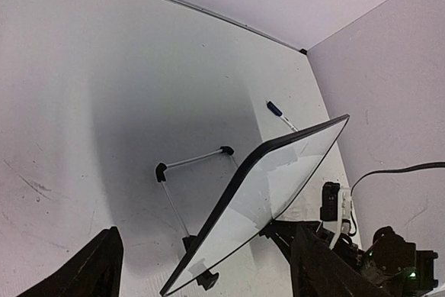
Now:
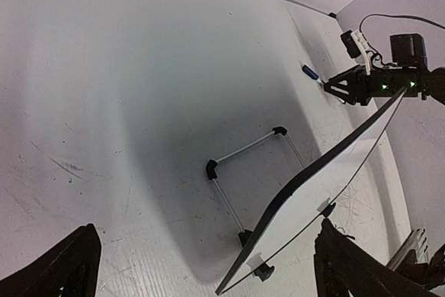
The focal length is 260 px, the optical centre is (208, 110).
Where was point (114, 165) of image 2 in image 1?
[80, 188]
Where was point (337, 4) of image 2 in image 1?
[309, 40]
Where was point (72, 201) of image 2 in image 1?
[38, 219]
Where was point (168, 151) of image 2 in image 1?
[131, 178]
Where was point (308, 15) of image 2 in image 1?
[279, 50]
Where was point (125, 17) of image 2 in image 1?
[102, 42]
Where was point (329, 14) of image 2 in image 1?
[300, 51]
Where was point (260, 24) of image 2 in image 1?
[231, 58]
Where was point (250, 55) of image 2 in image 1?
[218, 88]
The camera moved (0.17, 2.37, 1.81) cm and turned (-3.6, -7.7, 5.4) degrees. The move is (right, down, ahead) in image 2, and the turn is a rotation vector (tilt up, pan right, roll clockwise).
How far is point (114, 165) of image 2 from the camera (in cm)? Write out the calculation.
Same point in image 1: (80, 188)
Lens distortion: too large to triangulate
Depth by eye ≈ 27.4 cm
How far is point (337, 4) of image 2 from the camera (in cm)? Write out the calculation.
Same point in image 1: (309, 40)
Lens distortion: too large to triangulate
Depth by eye ≈ 72.3 cm
